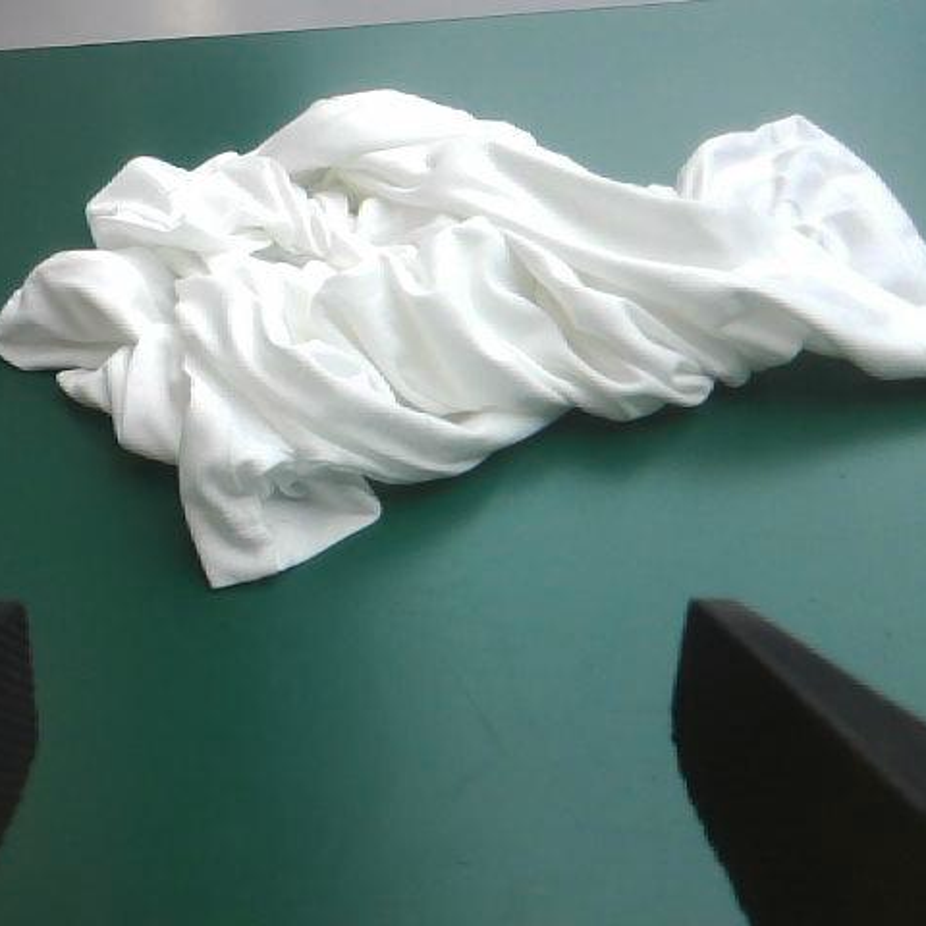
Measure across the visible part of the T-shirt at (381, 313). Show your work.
True size: about 35.4 cm
Edge pixels: (76, 400), (874, 173)
Size in pixels = sqrt((874 - 76)^2 + (400 - 173)^2) = 830 px
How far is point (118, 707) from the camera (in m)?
0.260
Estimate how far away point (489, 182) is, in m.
0.364
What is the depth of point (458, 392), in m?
0.322
